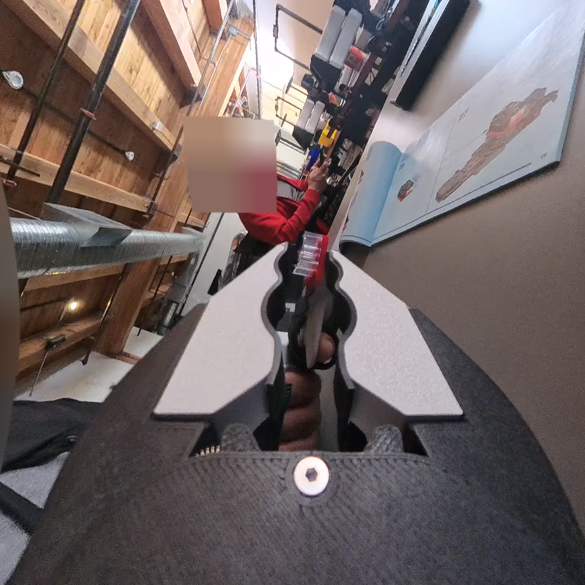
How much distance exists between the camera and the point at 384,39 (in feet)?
3.292

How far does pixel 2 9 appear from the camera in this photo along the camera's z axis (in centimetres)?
225.8

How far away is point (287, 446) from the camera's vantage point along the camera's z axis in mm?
199

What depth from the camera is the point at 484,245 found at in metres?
0.151

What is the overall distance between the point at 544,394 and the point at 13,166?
3.252m

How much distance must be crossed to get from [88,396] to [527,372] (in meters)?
5.489

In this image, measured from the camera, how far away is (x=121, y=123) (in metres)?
4.123

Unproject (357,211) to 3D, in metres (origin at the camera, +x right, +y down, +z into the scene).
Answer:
(0.077, -0.094, 0.325)

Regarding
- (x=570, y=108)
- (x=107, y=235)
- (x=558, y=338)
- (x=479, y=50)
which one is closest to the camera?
(x=558, y=338)

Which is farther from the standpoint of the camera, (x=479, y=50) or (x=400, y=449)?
(x=479, y=50)

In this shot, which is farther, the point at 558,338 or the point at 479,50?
the point at 479,50

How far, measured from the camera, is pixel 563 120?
12.7cm

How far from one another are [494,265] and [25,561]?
178 millimetres

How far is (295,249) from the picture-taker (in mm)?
150

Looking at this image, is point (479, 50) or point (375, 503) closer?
point (375, 503)

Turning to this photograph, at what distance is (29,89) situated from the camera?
8.904 ft

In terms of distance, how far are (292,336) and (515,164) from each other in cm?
18.7

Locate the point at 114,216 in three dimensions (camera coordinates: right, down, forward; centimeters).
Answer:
(-283.6, -125.1, 488.1)

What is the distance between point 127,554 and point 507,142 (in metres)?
0.228

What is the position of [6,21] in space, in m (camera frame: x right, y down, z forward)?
(-2.202, -2.122, 2.315)

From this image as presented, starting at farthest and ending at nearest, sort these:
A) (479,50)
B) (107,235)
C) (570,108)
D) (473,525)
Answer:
(107,235), (479,50), (570,108), (473,525)

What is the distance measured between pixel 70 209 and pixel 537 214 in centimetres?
369.1

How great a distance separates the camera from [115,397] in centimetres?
7.1
